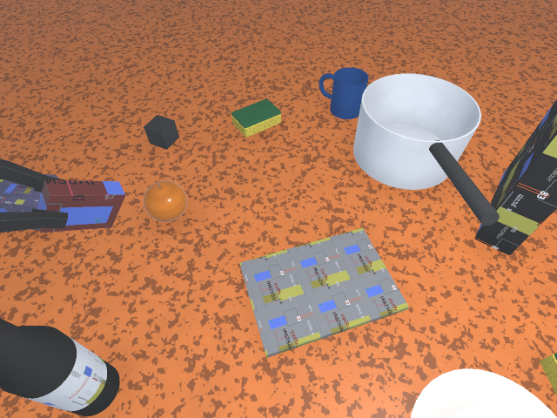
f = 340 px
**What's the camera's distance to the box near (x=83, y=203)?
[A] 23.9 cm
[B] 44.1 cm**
B

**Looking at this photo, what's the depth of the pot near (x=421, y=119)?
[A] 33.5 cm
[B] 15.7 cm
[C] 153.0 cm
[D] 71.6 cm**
D

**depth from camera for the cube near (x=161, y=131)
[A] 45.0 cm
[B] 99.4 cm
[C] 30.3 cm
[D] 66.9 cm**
D

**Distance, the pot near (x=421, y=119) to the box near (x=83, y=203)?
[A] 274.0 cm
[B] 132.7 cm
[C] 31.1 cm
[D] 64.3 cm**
D

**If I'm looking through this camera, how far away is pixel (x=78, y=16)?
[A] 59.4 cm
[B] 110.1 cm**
B

